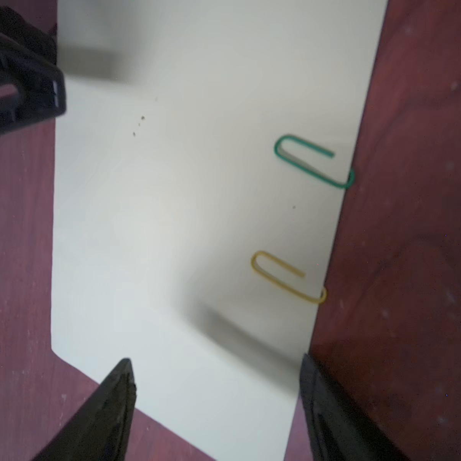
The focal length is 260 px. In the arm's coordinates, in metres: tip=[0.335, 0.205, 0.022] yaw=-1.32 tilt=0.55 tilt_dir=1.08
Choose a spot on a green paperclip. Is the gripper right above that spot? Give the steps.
Green paperclip: at (282, 154)
Going straight down, the gripper lands at: (236, 352)
Error right in the image ~ 0.018 m
Error up in the image ~ 0.074 m
Image right, in the arm's axes = (cos(yaw), sin(yaw)) = (cos(-1.32), sin(-1.32)) = (0.248, -0.969)
Image up, in the arm's axes = (-sin(yaw), cos(yaw)) = (0.969, 0.248)
Move = error right * image right + error up * image up = 0.018 * (0.248, -0.969) + 0.074 * (0.969, 0.248) = (0.076, 0.001) m
Target = tip + move = (0.335, 0.205) + (0.076, 0.001) = (0.411, 0.206) m
Length of the move = sqrt(0.076**2 + 0.001**2) = 0.076 m
Lined up (within 0.02 m)? 0.076 >= 0.02, so no
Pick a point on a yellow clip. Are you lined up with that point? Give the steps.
Yellow clip: at (285, 264)
Going straight down, the gripper lands at: (236, 352)
Error right in the image ~ 0.020 m
Error up in the image ~ 0.037 m
Image right, in the arm's axes = (cos(yaw), sin(yaw)) = (cos(-1.32), sin(-1.32)) = (0.248, -0.969)
Image up, in the arm's axes = (-sin(yaw), cos(yaw)) = (0.969, 0.248)
Move = error right * image right + error up * image up = 0.020 * (0.248, -0.969) + 0.037 * (0.969, 0.248) = (0.041, -0.010) m
Target = tip + move = (0.335, 0.205) + (0.041, -0.010) = (0.376, 0.195) m
Length of the move = sqrt(0.041**2 + (-0.010)**2) = 0.042 m
Lined up (within 0.02 m)? 0.042 >= 0.02, so no
